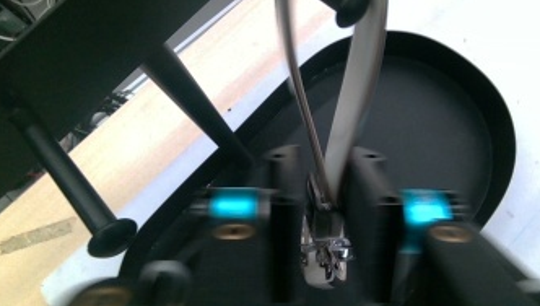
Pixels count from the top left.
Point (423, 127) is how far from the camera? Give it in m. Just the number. 0.245
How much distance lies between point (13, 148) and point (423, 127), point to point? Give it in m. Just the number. 0.234
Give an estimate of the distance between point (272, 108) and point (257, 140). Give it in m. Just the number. 0.026
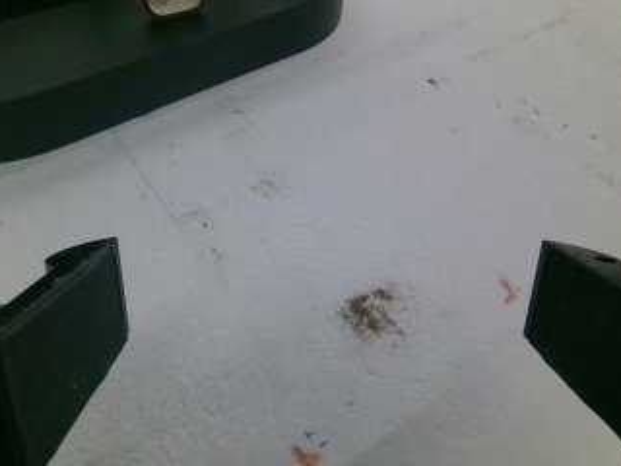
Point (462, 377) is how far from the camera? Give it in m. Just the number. 0.145
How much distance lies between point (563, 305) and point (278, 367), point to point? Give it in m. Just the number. 0.087
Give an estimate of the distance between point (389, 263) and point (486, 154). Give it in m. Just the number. 0.088
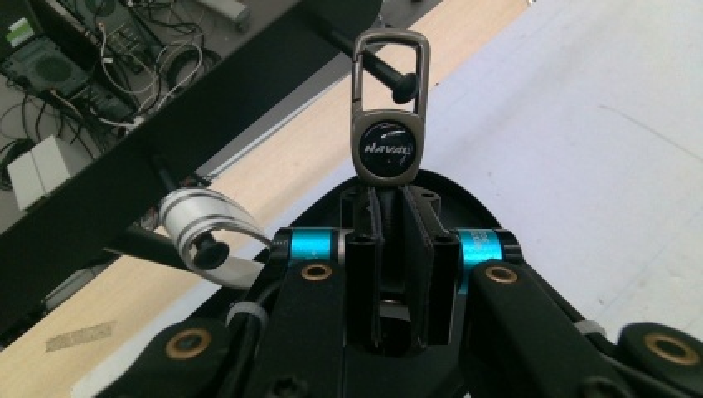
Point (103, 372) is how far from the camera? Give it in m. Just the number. 0.278
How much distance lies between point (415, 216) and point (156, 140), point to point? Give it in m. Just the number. 0.077
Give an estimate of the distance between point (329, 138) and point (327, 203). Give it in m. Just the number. 0.091
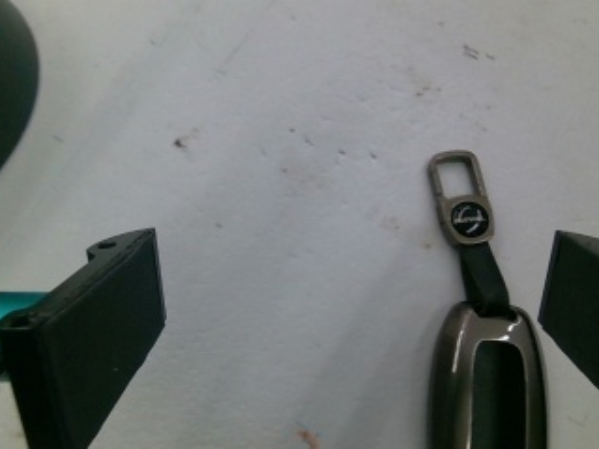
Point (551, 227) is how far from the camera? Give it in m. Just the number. 0.171
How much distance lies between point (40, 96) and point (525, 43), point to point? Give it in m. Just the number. 0.237
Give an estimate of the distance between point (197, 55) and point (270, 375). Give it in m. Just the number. 0.153
